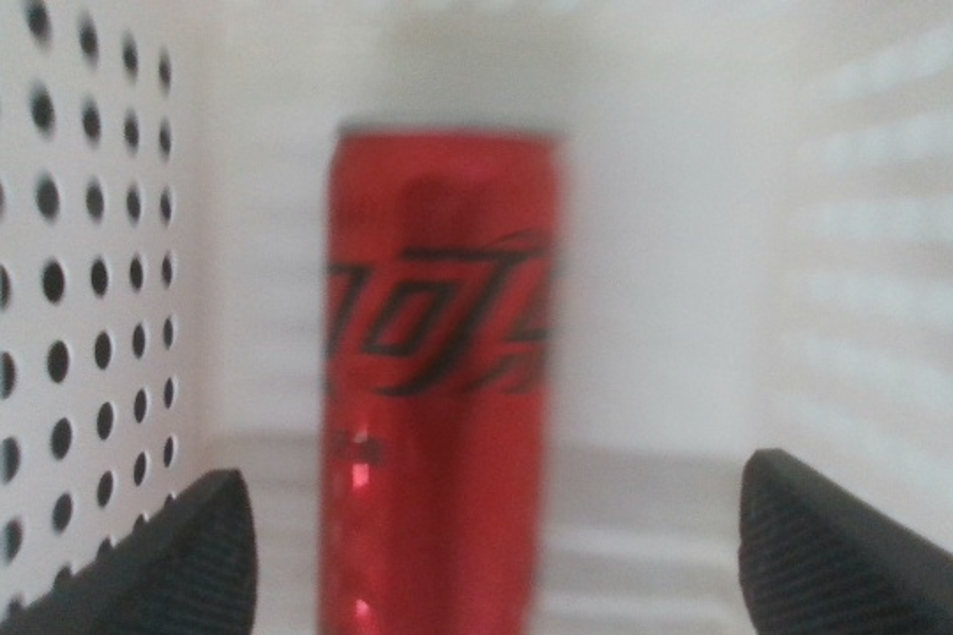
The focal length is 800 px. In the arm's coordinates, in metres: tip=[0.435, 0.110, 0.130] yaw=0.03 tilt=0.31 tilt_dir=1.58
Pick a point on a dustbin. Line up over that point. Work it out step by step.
Dustbin: pixel (20, 265)
Going straight down, the gripper lands at: (493, 405)
Gap right in the picture ≈ -0.088 m
Gap up in the picture ≈ 0.043 m
Picture right, in the arm's axes = (cos(yaw), sin(yaw)) = (cos(0.03), sin(0.03)) = (1.000, 0.030)
Picture up, in the arm's axes = (-sin(yaw), cos(yaw)) = (-0.030, 1.000)
Move = gap right · picture right + gap up · picture up = -0.088 · (1.000, 0.030) + 0.043 · (-0.030, 1.000) = (-0.089, 0.040) m
New position = tip + move = (0.435, 0.110) + (-0.089, 0.040) = (0.346, 0.150) m
Length of the move = √((-0.089)² + 0.040²) = 0.098 m
Lined up already (within 0.02 m)? 0.098 ≥ 0.02, so no
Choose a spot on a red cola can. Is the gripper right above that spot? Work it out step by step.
Red cola can: pixel (435, 381)
Going straight down, the gripper lands at: (493, 405)
Gap right in the picture ≈ -0.014 m
Gap up in the picture ≈ 0.013 m
Picture right, in the arm's axes = (cos(yaw), sin(yaw)) = (cos(0.03), sin(0.03)) = (1.000, 0.030)
Picture up, in the arm's axes = (-sin(yaw), cos(yaw)) = (-0.030, 1.000)
Move = gap right · picture right + gap up · picture up = -0.014 · (1.000, 0.030) + 0.013 · (-0.030, 1.000) = (-0.014, 0.013) m
New position = tip + move = (0.435, 0.110) + (-0.014, 0.013) = (0.421, 0.123) m
Length of the move = √((-0.014)² + 0.013²) = 0.019 m
Lined up (within 0.02 m)? 0.019 < 0.02, so yes
